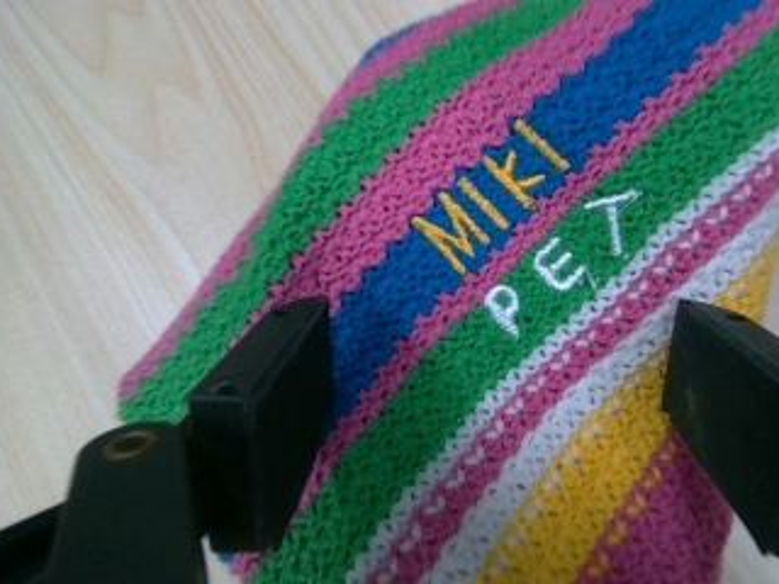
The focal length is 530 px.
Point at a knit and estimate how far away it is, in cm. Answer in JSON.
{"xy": [536, 188], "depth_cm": 10.3}
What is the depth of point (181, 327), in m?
0.097
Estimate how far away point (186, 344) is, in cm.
9.5
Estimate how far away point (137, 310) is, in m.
0.155
